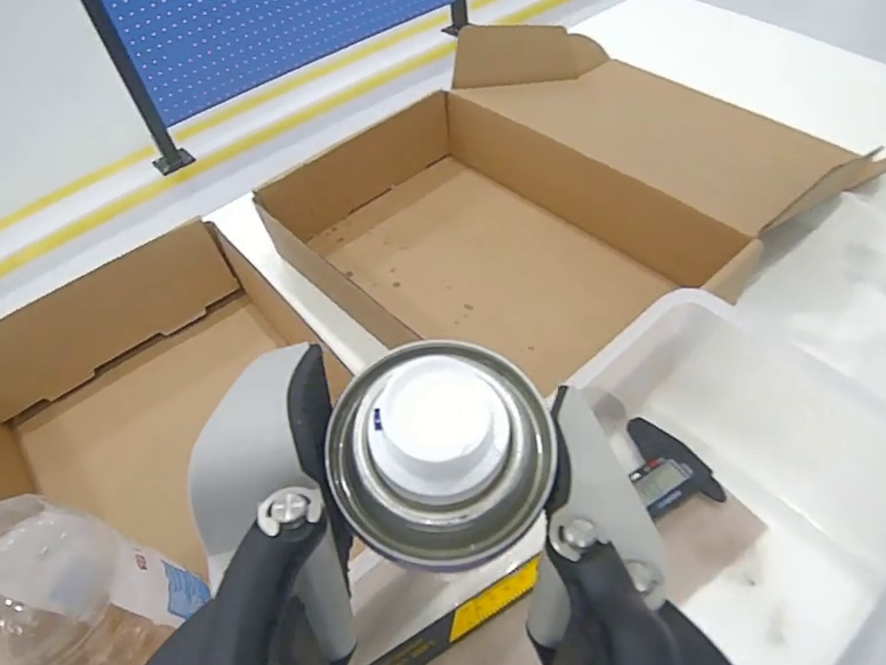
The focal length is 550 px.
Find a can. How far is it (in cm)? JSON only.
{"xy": [440, 442], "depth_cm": 9.8}
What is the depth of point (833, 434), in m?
0.279
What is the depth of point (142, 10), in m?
1.737
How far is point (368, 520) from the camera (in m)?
0.104
